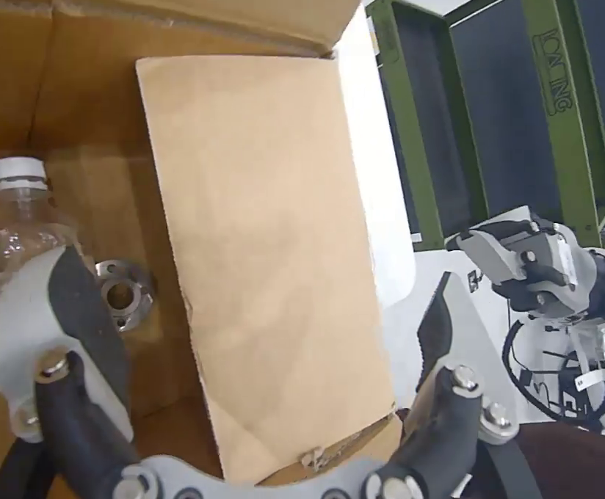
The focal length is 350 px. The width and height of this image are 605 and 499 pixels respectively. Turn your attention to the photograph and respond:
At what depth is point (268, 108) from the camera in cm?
19.3

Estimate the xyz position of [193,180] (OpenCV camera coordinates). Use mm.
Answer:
(-54, -35, 172)

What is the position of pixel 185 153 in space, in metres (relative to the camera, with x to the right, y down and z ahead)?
(-0.058, -0.048, 0.171)

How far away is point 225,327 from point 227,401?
39mm

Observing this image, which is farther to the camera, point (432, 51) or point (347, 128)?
point (432, 51)

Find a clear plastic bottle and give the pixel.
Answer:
[17,211]

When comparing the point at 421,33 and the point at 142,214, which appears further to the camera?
the point at 421,33

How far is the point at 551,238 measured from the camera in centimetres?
29.0

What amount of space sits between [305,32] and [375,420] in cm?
23.7

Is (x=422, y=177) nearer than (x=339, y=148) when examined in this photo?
No

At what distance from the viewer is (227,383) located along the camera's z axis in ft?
0.585

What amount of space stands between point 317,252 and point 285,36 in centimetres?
12.3

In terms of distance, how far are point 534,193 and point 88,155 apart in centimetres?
121.3

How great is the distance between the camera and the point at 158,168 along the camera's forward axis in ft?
0.542

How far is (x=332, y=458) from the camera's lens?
197 mm

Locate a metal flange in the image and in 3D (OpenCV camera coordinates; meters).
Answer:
(125, 292), at (-0.138, 0.033, 0.260)

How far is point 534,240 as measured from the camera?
0.288m

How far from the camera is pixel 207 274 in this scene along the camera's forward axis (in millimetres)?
175

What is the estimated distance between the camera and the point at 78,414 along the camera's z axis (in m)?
0.064
